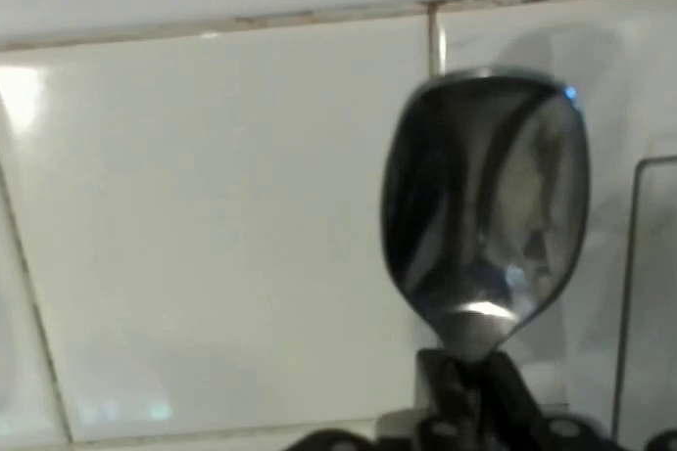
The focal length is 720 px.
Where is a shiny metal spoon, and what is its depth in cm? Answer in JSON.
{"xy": [485, 184], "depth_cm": 15.6}
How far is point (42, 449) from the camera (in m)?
0.21
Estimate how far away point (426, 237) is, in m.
0.16
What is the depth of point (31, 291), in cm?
19.4
